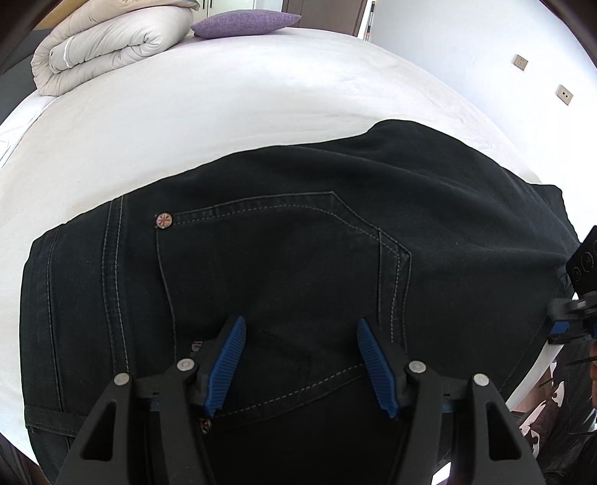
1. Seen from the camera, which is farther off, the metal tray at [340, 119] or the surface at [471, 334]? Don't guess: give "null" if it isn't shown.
null
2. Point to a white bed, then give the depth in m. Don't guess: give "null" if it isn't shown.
[223, 106], 0.271 m
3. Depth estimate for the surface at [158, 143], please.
Around 0.218 m.
